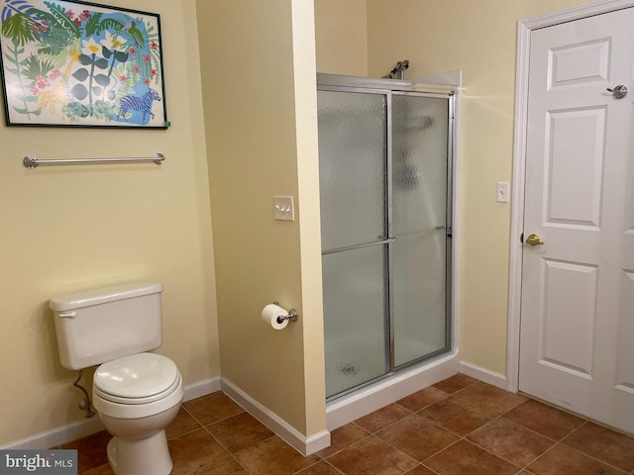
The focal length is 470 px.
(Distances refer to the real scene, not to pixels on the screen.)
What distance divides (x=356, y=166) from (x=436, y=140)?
2.23 ft

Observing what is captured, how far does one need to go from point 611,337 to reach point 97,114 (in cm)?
275

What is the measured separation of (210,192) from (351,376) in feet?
4.30

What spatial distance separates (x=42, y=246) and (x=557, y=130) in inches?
102

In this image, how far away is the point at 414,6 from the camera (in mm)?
2920

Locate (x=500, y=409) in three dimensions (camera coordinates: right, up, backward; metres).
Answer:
(1.00, -0.94, -2.54)

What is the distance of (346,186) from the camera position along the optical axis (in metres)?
2.41

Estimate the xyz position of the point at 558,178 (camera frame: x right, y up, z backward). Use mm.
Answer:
(1235, 302, -2389)

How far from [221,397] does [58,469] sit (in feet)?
3.02

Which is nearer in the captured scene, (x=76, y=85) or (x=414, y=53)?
(x=76, y=85)

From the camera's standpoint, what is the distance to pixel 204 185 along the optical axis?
2689mm

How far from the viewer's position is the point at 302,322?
2117 mm

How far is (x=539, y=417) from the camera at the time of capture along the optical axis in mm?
2465

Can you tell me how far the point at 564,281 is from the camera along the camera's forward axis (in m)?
2.44

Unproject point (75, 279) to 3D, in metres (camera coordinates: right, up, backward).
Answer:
(-1.19, -0.21, -2.30)

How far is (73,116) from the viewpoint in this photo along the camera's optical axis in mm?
2225

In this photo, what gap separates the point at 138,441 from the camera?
2.02 meters

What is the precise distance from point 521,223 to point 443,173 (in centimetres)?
56

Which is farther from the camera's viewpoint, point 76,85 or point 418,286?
point 418,286

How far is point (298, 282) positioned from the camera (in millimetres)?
2107
